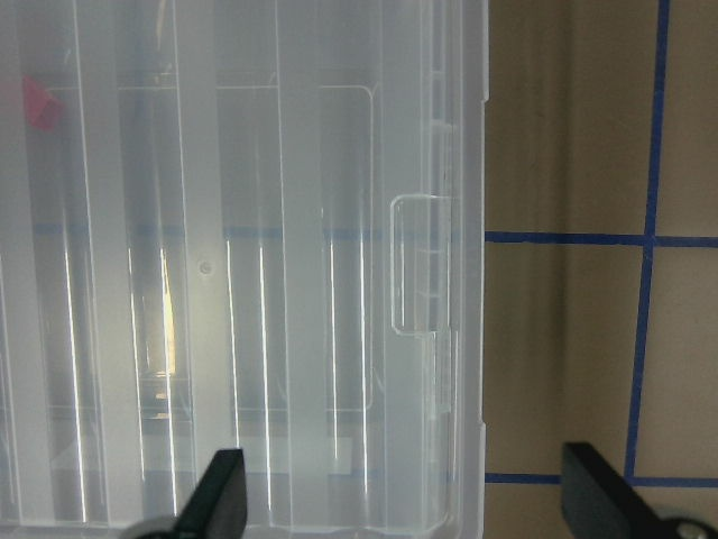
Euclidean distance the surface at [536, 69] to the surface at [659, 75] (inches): 4.4
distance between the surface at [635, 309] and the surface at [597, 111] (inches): 7.4
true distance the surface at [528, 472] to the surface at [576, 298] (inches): 7.0
